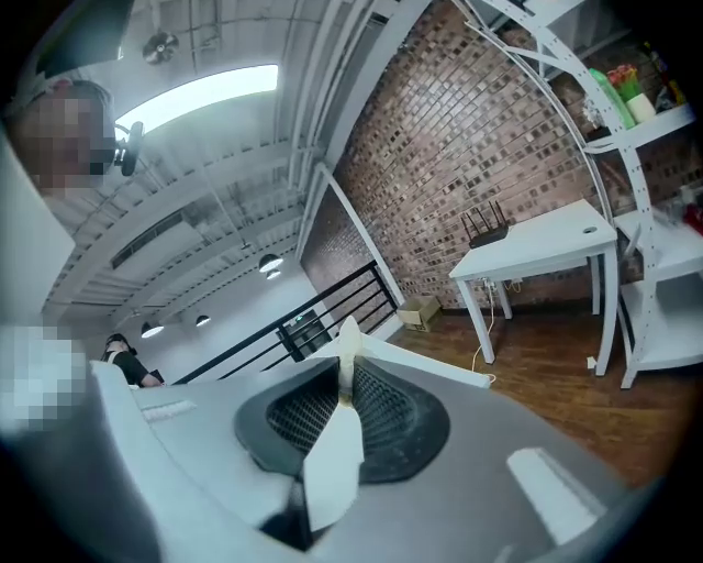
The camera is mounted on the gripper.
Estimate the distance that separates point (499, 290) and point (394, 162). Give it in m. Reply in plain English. About 1.37 m.
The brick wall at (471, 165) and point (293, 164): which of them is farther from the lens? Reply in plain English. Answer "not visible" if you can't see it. Point (293, 164) is the farther one.
